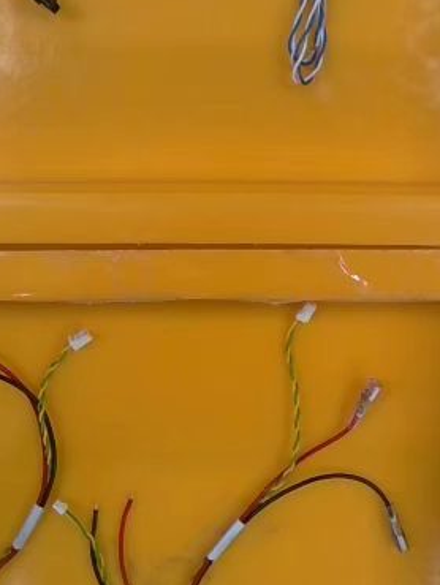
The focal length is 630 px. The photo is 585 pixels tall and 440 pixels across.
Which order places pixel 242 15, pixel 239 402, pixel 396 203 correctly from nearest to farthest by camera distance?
pixel 396 203 → pixel 242 15 → pixel 239 402

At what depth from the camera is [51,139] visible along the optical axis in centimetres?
24.8

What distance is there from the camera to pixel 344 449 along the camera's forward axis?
26.5 centimetres

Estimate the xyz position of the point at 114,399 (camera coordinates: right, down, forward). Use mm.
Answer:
(-44, 45, 263)

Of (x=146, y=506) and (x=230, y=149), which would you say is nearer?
(x=230, y=149)

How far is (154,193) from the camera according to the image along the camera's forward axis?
19.2 centimetres

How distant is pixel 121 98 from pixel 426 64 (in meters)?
0.117

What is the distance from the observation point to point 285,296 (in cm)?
19.1

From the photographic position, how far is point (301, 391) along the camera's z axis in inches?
10.30

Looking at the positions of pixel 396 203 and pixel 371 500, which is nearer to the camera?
pixel 396 203

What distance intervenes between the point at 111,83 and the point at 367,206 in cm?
11.5

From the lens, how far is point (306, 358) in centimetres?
26.0

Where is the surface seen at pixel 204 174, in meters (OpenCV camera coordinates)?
(-0.006, -0.046, 0.249)

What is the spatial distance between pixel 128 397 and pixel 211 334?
44mm

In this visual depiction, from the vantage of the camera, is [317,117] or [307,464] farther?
[307,464]

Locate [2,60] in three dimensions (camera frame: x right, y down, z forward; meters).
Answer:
(-0.081, -0.087, 0.244)

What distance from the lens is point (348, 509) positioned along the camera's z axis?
269mm

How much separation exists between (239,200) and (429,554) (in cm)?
19.1

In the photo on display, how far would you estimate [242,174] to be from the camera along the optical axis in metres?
0.249

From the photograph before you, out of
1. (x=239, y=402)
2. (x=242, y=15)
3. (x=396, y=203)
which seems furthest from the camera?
(x=239, y=402)

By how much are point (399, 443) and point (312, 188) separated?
116mm

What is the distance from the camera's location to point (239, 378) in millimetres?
261

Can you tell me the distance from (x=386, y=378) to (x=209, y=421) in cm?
7.7
